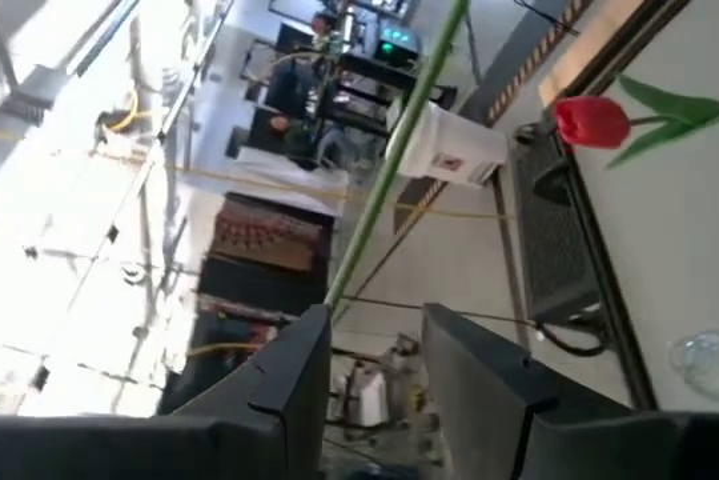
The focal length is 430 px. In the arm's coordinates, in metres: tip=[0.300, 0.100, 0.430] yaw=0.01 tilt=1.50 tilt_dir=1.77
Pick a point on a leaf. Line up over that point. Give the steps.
Leaf: pixel (685, 108)
Going straight down, the gripper lands: right of the picture
Offset right in the picture ≈ 0.070 m (measured parallel to the ground, though from here the point appears left of the landing spot)
Offset up in the picture ≈ 0.196 m
Picture right, in the arm's axes = (cos(yaw), sin(yaw)) = (cos(0.01), sin(0.01)) = (1.000, 0.010)
Picture up, in the arm's axes = (-sin(yaw), cos(yaw)) = (-0.010, 1.000)
Move = offset right × picture right + offset up × picture up = 0.070 × (1.000, 0.010) + 0.196 × (-0.010, 1.000) = (0.068, 0.197) m
New position = tip + move = (0.300, 0.100) + (0.068, 0.197) = (0.368, 0.297) m
Distance to move = √(0.068² + 0.197²) = 0.208 m
Lined up before moving (within 0.02 m)? 0.208 ≥ 0.02, so no
